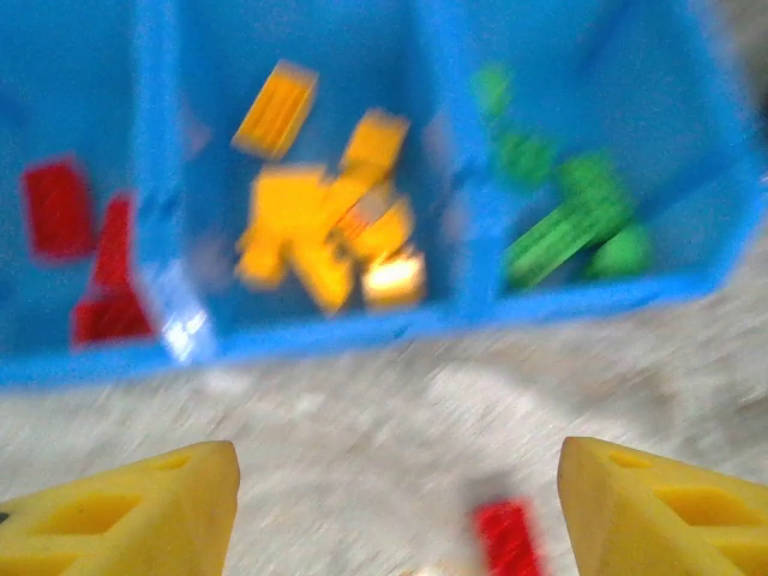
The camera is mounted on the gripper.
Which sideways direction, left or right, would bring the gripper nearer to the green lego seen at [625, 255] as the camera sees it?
Right

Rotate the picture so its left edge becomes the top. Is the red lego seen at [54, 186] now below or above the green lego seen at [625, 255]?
Above

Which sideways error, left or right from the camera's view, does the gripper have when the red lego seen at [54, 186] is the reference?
Right

